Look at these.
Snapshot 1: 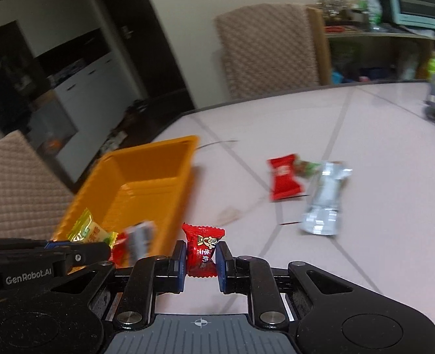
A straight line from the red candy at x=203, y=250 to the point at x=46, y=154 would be 2273 mm long.
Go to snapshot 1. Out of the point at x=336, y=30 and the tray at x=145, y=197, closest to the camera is the tray at x=145, y=197.
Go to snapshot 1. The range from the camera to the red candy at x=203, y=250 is 136 mm.
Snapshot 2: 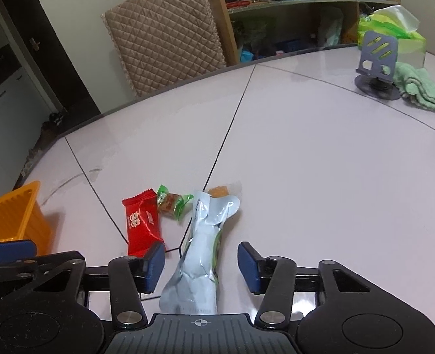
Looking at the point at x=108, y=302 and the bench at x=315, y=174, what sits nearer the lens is the point at x=108, y=302.
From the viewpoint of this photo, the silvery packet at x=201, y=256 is 193 mm away.
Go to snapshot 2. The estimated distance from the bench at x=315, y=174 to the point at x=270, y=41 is 1142 mm.
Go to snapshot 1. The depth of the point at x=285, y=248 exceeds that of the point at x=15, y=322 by 247 mm.
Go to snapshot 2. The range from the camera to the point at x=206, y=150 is 314 mm.
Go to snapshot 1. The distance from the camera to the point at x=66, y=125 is 1962 mm.
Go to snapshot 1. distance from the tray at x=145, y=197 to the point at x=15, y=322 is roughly 403 mm
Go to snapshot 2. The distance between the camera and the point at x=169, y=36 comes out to 877 mm.
